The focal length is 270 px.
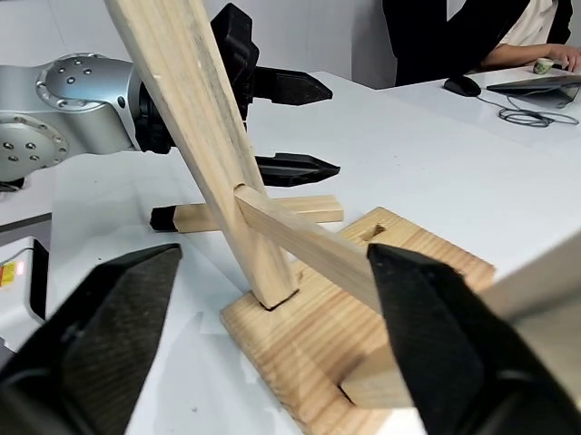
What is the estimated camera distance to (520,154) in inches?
17.97

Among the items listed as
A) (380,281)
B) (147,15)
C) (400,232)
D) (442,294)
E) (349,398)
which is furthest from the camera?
(400,232)

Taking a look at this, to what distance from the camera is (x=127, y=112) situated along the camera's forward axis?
203mm

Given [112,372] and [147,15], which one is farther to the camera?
[147,15]

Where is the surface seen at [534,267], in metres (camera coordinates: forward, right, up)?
(0.076, 0.069, -0.010)

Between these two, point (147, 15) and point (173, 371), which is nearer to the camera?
point (147, 15)

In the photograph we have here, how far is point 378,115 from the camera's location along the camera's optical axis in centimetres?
59.7

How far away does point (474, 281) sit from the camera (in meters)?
0.239

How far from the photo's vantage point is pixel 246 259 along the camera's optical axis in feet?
0.647

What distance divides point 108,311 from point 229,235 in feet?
0.410

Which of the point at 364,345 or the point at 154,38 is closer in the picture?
the point at 154,38

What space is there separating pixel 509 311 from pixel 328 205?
27.2 centimetres

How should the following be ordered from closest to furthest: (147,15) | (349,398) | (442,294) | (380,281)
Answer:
(442,294)
(380,281)
(147,15)
(349,398)

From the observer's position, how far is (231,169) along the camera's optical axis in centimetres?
17.0

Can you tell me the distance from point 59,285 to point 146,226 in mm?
102

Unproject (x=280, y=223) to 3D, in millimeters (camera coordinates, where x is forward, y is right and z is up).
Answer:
(151, -3, 5)

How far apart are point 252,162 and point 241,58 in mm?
64

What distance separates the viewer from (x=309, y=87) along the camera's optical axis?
0.808 ft

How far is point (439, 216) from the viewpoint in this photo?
1.131 feet

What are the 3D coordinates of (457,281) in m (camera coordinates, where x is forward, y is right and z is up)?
(0.065, 0.041, -0.011)

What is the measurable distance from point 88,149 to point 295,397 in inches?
9.46

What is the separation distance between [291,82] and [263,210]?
0.478ft

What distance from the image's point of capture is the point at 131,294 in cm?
7.1
